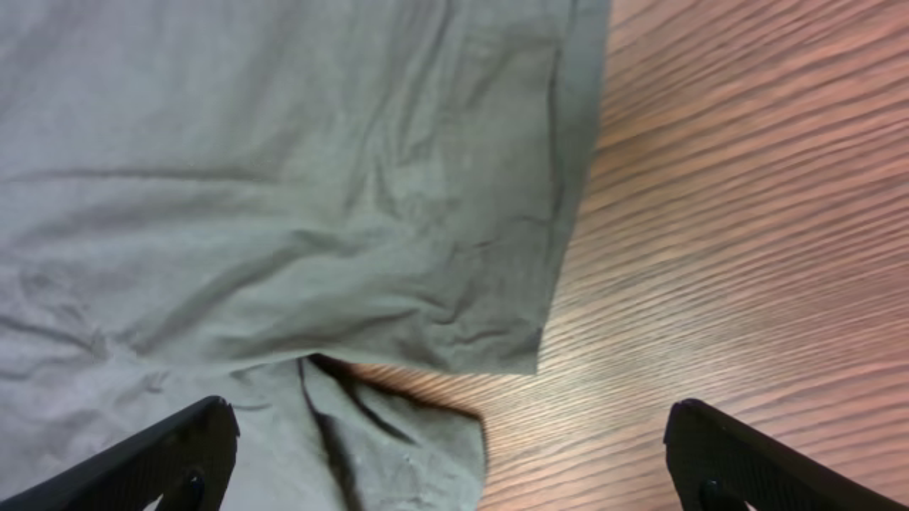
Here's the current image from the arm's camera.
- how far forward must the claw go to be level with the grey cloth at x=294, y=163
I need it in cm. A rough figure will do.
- 18 centimeters
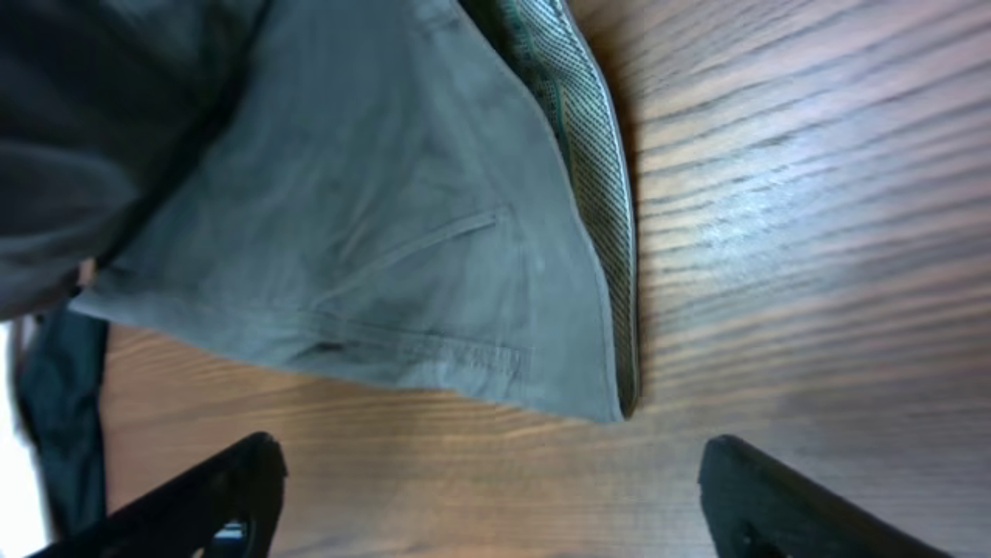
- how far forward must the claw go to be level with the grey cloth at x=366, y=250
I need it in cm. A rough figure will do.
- 16 centimeters
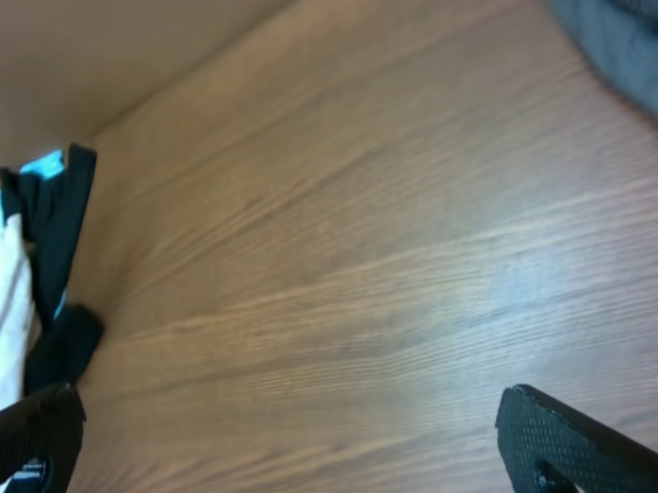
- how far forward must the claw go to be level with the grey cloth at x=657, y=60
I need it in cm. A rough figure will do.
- 28 centimeters
